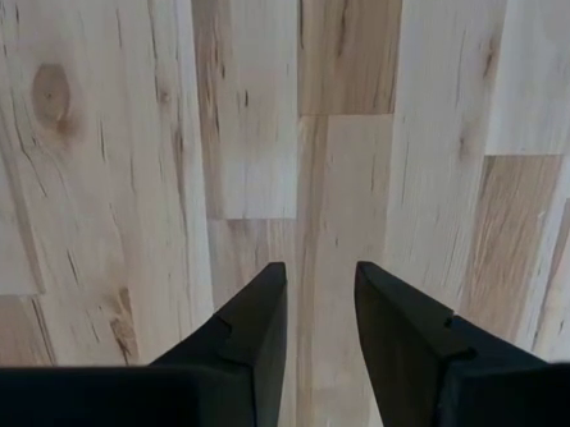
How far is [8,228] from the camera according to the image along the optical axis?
207 mm

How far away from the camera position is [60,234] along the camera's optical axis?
208 millimetres

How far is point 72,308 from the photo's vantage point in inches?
8.78

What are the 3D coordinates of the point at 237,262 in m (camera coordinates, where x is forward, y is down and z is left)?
(0.214, 0.025, 0.024)

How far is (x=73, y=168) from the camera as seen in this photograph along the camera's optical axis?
19.6 cm

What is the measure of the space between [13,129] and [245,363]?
187mm

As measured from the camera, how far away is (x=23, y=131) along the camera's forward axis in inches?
7.48

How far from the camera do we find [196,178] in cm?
19.8

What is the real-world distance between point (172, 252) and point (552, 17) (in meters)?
0.202

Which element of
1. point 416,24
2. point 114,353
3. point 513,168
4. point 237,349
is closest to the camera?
point 237,349

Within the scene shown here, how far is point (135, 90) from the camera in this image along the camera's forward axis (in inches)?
7.24

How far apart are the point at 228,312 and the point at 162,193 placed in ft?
0.448

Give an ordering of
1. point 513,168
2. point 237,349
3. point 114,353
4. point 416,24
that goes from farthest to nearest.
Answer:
point 114,353
point 513,168
point 416,24
point 237,349

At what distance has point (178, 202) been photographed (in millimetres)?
202

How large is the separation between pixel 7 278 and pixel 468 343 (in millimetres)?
231

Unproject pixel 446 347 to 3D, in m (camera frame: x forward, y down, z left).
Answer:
(0.064, 0.021, -0.025)

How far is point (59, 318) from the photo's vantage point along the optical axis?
225 millimetres

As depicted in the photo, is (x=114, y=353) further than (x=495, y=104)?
Yes

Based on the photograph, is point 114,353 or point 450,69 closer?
point 450,69

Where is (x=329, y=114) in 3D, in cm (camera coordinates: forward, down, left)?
(18.8, -4.5, -2.0)

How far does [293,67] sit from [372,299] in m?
0.123

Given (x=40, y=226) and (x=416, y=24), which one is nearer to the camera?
(x=416, y=24)

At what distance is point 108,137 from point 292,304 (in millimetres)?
124
